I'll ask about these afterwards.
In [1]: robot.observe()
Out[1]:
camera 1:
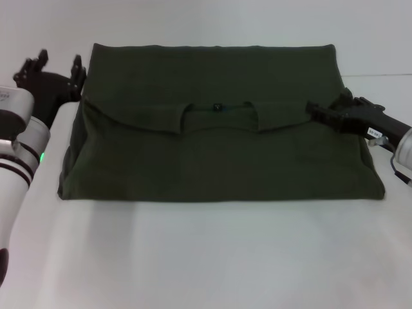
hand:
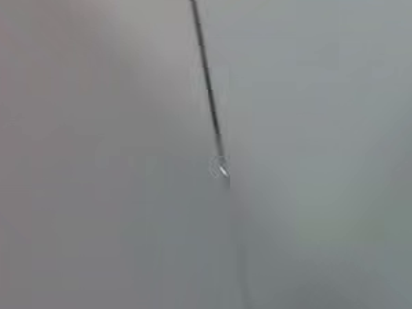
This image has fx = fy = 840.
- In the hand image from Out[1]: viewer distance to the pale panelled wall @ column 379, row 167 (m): 0.782
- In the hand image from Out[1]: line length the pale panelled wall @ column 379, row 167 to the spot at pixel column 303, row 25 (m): 0.149
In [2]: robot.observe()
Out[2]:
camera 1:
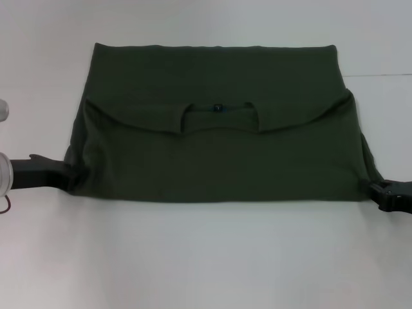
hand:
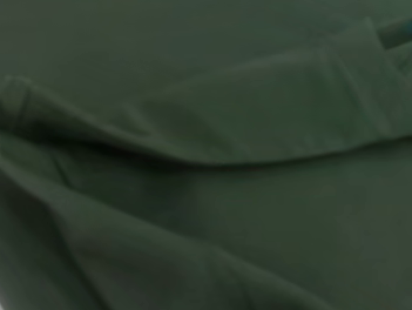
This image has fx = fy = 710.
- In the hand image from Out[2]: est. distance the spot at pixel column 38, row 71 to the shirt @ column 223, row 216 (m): 0.112
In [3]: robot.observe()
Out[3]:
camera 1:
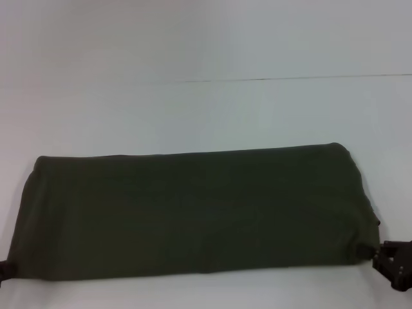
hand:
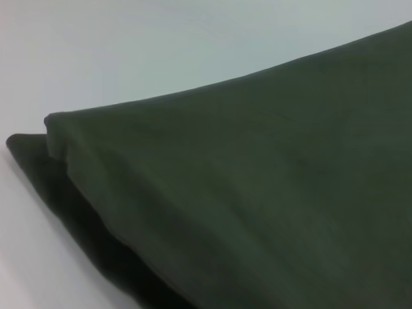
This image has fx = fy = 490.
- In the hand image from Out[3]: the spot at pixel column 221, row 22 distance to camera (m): 0.499
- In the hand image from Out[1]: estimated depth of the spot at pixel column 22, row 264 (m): 0.777
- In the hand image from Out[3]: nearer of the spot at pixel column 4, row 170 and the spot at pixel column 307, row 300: spot at pixel column 307, row 300
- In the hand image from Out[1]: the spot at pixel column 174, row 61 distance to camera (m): 0.782
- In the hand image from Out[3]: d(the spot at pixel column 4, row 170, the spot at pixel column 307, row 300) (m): 0.180
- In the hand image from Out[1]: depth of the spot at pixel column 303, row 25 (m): 0.785
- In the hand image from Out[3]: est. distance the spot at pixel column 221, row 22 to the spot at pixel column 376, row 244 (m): 0.297
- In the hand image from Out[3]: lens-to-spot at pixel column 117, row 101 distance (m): 0.358
